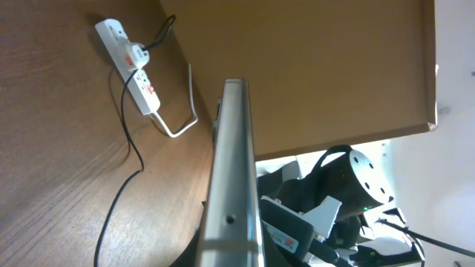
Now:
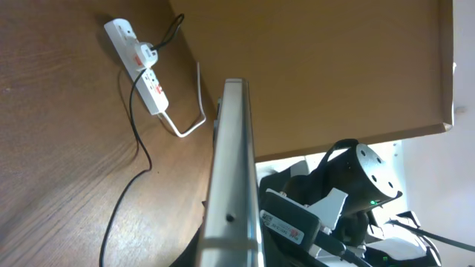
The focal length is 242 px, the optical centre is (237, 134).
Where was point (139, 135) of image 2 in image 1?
[130, 135]
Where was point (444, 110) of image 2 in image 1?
[428, 110]
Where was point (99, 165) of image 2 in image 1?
[91, 164]
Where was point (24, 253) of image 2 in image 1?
[15, 252]
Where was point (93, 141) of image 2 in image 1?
[84, 140]
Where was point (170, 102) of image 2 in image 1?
[162, 103]
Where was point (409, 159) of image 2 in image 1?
[397, 159]
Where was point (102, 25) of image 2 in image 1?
[93, 25]
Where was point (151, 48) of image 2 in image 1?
[143, 49]
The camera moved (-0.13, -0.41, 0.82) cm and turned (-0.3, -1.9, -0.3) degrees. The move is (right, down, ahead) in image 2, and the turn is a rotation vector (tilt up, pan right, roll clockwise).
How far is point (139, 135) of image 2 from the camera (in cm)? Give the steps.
Match in image 1: (130, 135)
Lens distortion: small
Without the rotation = (130, 135) rotated by (0.3, 1.9, 0.3) degrees = (139, 133)
Disparity in y = 133 − 135 = -2 px, too small to triangulate
Depth by eye ≈ 49.2 cm
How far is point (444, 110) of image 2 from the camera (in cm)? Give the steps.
Match in image 1: (428, 110)
Lens distortion: small
Without the rotation = (428, 110) rotated by (0.3, 1.9, 0.3) degrees = (442, 109)
Disparity in x = 442 − 444 = -2 px, too small to triangulate
Depth by eye ≈ 79.1 cm
